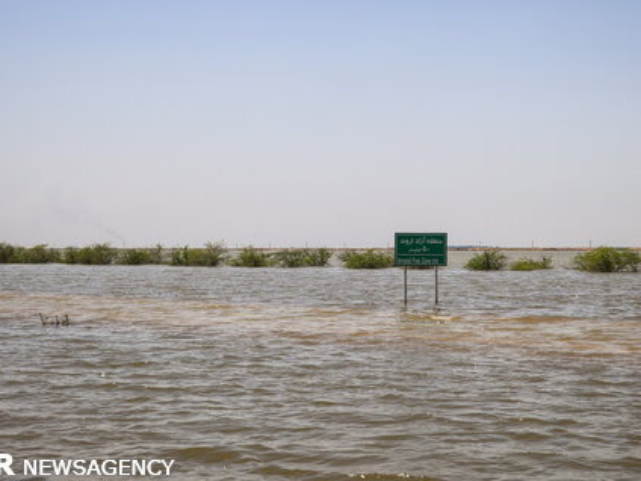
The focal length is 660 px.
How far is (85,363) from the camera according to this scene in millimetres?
14157

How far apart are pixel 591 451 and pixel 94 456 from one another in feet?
18.7

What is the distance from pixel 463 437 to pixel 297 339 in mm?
10112

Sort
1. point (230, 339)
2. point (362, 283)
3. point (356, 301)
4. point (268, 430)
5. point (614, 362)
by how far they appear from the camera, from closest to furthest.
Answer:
point (268, 430), point (614, 362), point (230, 339), point (356, 301), point (362, 283)

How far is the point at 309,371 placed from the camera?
42.9 ft

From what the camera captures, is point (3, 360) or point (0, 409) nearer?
point (0, 409)

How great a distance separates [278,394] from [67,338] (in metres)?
9.67

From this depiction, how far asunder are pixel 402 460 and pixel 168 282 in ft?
140

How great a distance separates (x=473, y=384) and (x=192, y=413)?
16.2 feet

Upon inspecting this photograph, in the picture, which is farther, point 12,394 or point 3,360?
point 3,360

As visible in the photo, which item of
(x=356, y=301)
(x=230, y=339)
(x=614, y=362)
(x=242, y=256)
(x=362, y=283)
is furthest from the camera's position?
(x=242, y=256)

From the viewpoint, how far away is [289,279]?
2064 inches

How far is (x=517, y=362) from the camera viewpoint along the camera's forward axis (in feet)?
46.1

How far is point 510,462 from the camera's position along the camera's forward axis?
7233 mm

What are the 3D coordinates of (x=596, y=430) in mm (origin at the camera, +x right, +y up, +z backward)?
(3608, -2483, -8501)

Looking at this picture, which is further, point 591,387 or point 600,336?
point 600,336

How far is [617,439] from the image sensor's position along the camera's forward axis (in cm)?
805

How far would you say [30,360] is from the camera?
574 inches

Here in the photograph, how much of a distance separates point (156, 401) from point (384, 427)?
12.4 feet

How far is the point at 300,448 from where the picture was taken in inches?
310

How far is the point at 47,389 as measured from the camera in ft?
37.7

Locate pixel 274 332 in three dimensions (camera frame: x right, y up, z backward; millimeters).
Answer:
(-1349, -2715, -19796)

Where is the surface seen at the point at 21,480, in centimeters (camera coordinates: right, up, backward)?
(-302, -243, -696)
